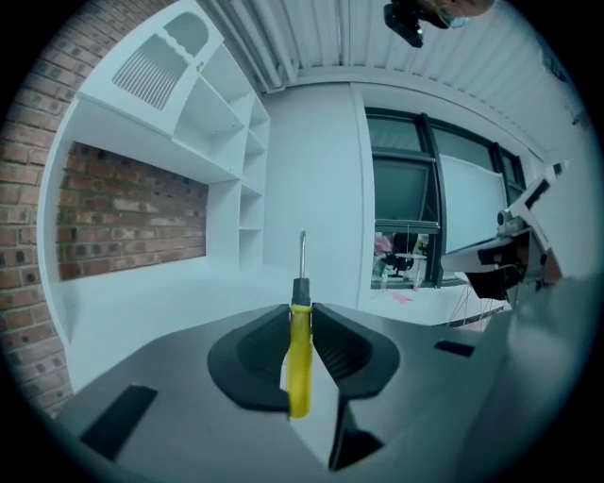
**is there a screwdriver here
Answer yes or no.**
yes

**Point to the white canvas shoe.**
not in view

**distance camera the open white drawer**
open white drawer not visible

